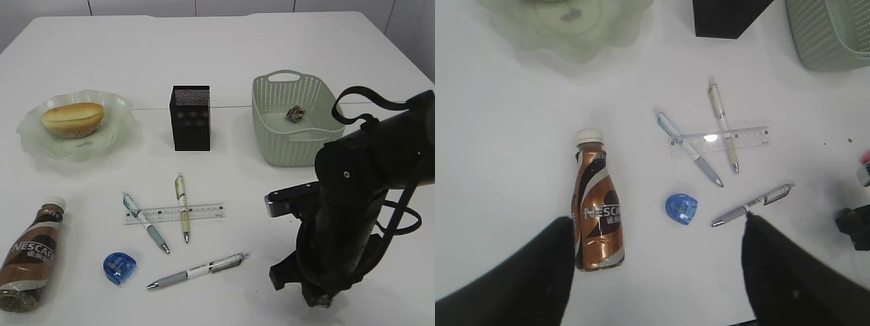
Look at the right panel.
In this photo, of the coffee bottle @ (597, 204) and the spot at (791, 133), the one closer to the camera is the coffee bottle @ (597, 204).
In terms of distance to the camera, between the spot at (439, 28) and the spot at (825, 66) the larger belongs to the spot at (825, 66).
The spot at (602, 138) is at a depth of 41.0 cm.
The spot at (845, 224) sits 49.0 cm from the camera.
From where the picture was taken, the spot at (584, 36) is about 46.8 cm away.
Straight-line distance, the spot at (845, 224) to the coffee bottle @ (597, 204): 36.4 cm.
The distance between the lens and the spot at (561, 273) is 10.4 cm.
